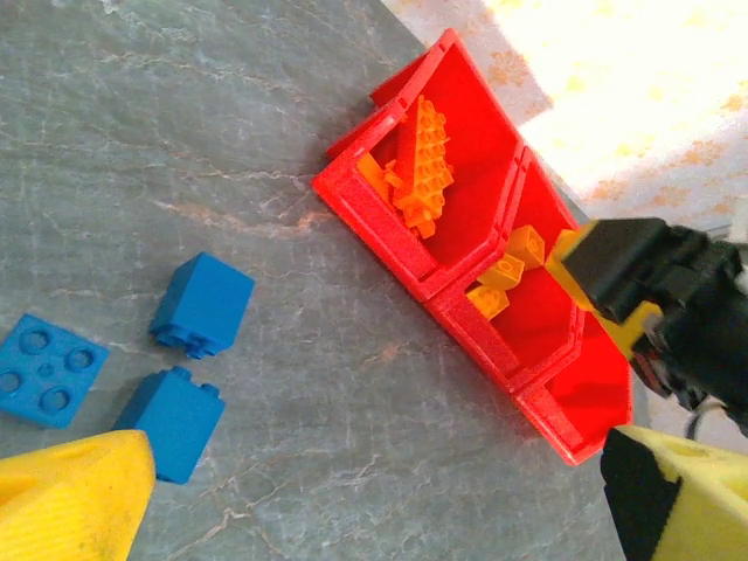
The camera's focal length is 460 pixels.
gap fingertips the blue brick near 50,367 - 135 mm
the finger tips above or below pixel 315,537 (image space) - Above
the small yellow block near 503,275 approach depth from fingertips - 294 mm
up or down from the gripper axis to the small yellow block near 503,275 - Down
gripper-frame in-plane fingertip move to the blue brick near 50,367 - Left 116 mm, down 27 mm
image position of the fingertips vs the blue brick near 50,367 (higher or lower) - Lower
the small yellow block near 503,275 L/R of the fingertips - Right
